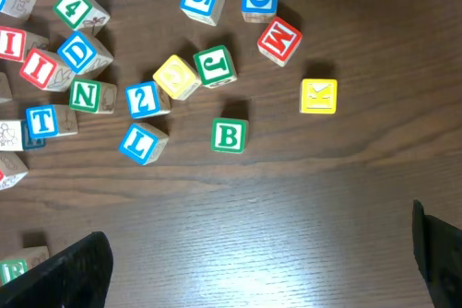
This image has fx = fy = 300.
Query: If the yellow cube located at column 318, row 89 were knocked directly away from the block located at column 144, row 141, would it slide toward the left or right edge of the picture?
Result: right
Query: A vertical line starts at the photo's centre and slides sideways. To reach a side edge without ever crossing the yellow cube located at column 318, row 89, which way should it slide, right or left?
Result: left
